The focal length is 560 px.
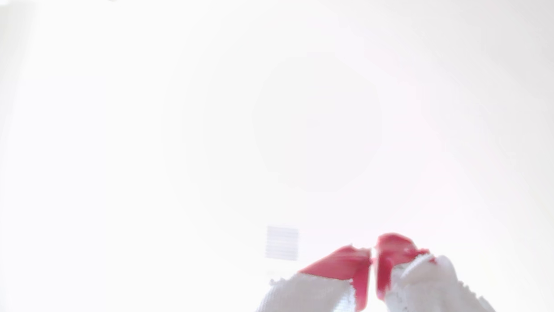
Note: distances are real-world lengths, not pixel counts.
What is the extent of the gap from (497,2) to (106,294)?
91.6cm

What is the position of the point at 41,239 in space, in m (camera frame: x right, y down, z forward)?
(-0.479, 0.170, 1.002)

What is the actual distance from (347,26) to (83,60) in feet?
1.663

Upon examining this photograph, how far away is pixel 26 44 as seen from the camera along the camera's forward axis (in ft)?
3.324

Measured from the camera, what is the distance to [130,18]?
990mm

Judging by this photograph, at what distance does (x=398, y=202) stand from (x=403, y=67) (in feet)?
0.770

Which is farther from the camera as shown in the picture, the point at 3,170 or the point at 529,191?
the point at 3,170

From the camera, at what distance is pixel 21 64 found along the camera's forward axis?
101.4 centimetres

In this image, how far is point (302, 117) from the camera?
3.119 feet

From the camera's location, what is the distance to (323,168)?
0.944 m

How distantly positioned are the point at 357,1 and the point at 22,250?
82.6 centimetres

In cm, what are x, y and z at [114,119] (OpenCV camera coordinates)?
(-30.4, -6.6, 98.8)

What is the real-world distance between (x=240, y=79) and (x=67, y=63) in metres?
0.358

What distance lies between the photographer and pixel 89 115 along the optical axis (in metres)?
0.994

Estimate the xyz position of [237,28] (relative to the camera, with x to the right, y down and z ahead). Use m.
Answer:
(-0.072, -0.227, 0.968)

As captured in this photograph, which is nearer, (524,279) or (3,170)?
(524,279)

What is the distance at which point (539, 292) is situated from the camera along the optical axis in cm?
88.9

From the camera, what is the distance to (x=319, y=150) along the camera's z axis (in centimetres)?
94.6

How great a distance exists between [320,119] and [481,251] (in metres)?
0.367

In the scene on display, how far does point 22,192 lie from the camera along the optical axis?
1.009m
